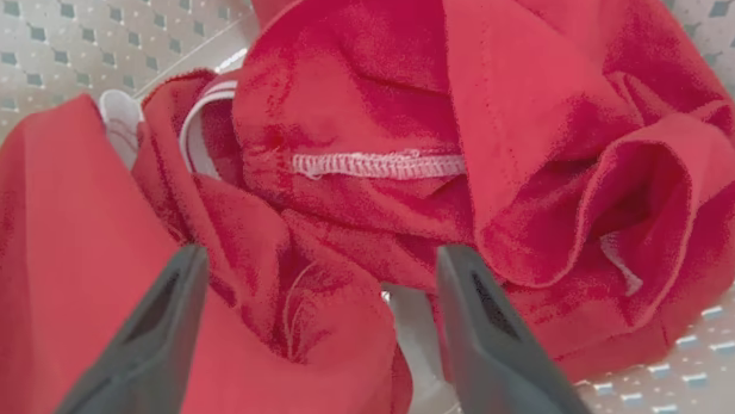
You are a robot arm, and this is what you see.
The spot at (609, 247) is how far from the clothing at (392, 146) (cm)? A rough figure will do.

7 cm

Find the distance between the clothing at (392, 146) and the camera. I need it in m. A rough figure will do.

0.18 m

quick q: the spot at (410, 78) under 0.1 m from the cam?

no

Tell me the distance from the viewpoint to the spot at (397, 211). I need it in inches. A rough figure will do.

7 in

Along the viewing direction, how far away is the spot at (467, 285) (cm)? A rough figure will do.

10 cm

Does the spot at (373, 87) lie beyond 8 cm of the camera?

yes

